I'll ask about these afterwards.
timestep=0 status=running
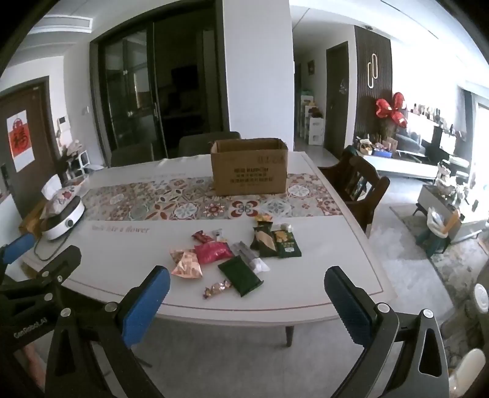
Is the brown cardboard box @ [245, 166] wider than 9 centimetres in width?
Yes.
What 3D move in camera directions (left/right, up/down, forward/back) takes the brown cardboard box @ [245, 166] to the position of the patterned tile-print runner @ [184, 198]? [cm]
Left: 20.9 centimetres, down: 8.8 centimetres, forward: 7.0 centimetres.
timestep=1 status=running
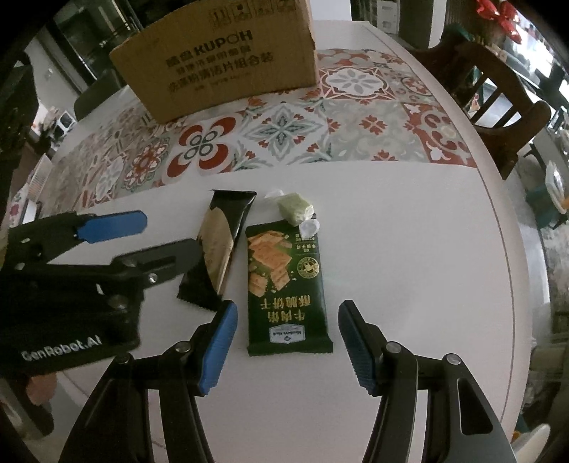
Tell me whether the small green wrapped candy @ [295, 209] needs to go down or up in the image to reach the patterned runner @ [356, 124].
Up.
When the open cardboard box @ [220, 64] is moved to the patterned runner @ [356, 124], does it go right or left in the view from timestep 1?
Right.
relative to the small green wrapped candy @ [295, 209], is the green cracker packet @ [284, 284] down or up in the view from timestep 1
Down.
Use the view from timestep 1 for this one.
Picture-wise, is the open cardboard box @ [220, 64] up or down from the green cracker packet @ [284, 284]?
Up.
